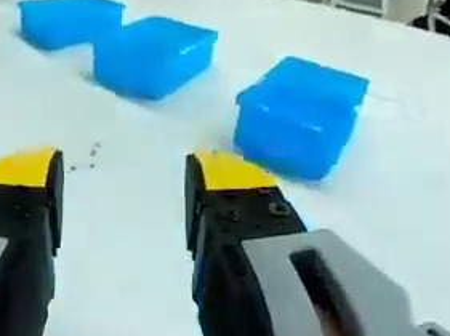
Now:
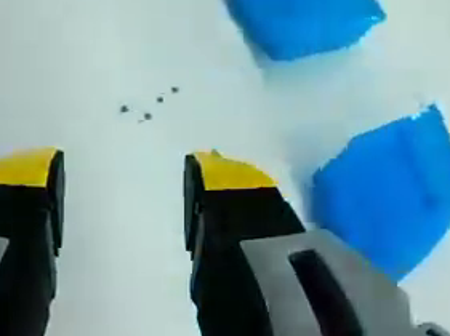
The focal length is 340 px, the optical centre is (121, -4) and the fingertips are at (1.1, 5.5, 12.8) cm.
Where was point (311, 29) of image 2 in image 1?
[171, 68]
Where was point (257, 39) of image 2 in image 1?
[134, 94]
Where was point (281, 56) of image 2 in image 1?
[159, 96]
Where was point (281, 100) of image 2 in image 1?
[177, 118]
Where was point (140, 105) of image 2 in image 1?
[82, 162]
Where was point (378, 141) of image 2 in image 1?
[259, 90]
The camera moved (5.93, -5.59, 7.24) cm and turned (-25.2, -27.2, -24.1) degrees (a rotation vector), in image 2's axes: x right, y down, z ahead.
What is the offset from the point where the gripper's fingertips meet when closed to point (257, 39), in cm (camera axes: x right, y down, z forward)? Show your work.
Same point in image 1: (134, 94)
Lens distortion: noticeable, but triangulation still works here
Without the rotation = (134, 94) rotated by (25.2, 27.2, 24.1) degrees = (292, -21)
Disparity in y = -21 - 39 = -60 px
Pixels from centre = -21 - (-4) = -17 px
Depth = (focal length * move down - pixels from centre * move ahead) / disparity = (340 * (-5.59) - (-17) * 7.24) / (-60) = (-1900.6 - (-123.08)) / (-60) = -1777.52 / (-60) = 29.6 cm
Right of the camera ~ 12.7 cm
Down from the camera ~ 4.0 cm
From the fingertips = (right, down, depth) - fingertips = (12.7, 4.0, 29.6) - (1.1, 5.5, 12.8) = (11.6, -1.5, 16.8) cm
Between the fingers? no
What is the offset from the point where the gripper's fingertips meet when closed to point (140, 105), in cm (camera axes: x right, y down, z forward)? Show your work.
Same point in image 1: (82, 162)
Lens distortion: too large to triangulate
Depth by eye ~ 23.9 cm
Right of the camera ~ 1.4 cm
Down from the camera ~ 8.0 cm
From the fingertips = (right, down, depth) - fingertips = (1.4, 8.0, 23.9) - (1.1, 5.5, 12.8) = (0.3, 2.5, 11.1) cm
Between the fingers? no
